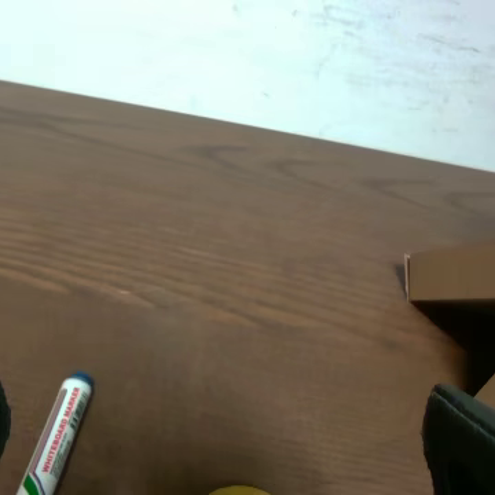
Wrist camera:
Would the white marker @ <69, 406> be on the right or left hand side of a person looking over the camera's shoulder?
Left

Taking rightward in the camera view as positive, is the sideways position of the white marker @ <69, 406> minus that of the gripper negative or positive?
Negative

